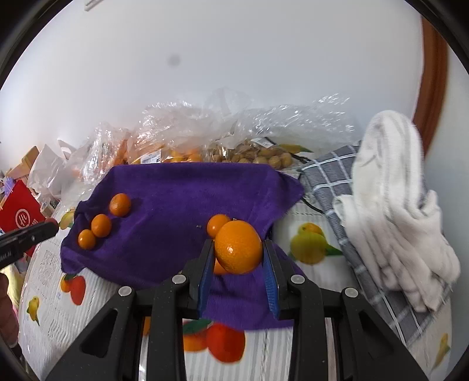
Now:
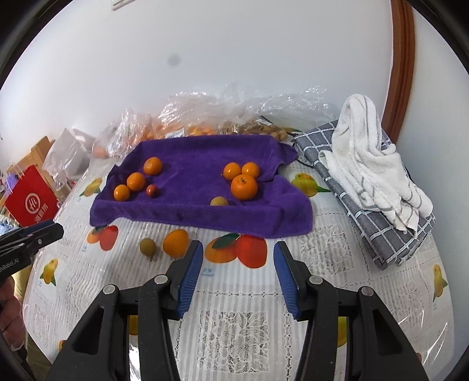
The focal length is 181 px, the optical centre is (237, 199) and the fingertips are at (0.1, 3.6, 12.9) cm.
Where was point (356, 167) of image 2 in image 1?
[383, 229]
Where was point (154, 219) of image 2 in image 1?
[118, 280]
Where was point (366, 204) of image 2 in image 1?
[388, 284]
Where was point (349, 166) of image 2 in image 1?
[374, 226]
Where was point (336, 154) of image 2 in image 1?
[358, 203]
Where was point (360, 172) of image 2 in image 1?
[388, 238]
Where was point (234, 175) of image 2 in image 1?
[215, 233]
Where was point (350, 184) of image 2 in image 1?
[372, 254]
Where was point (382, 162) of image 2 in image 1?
[420, 228]
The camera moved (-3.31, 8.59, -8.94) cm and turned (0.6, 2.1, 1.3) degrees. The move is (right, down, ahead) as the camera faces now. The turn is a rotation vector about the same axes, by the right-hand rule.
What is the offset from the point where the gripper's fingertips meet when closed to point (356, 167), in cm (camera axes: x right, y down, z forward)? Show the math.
In image 1: (383, 229)
Lens distortion: too large to triangulate
Estimated depth ≈ 24.9 cm
Right of the camera ≈ 19.5 cm
Down from the camera ≈ -5.3 cm
From the fingertips = (right, down, depth) - fingertips = (19.5, -5.3, 24.9) - (0.1, 3.6, 12.9) = (19.4, -8.9, 12.0) cm
Would the fingertips close on that exact spot? no
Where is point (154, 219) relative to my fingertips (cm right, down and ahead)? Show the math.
In image 1: (118, 280)
Lens distortion: too large to triangulate
Estimated depth ≈ 26.5 cm
Right of the camera ≈ -13.3 cm
Down from the camera ≈ 3.1 cm
From the fingertips = (right, down, depth) - fingertips = (-13.3, 3.1, 26.5) - (0.1, 3.6, 12.9) = (-13.4, -0.5, 13.6) cm
Would the fingertips close on that exact spot? no
